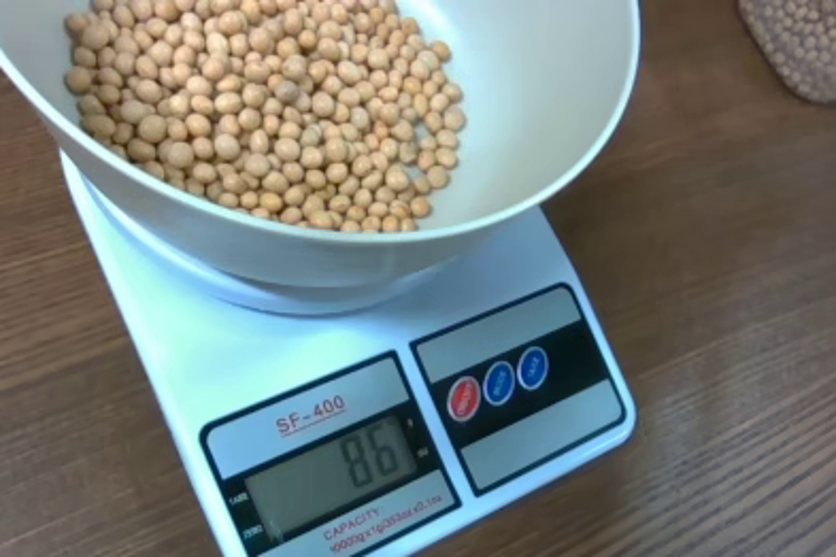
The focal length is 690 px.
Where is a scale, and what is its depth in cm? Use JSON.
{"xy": [381, 407], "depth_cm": 22.3}
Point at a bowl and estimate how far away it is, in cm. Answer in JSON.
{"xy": [541, 66], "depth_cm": 21.4}
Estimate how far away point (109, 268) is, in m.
0.21
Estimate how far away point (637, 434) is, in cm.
26.6
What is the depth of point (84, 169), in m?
0.15
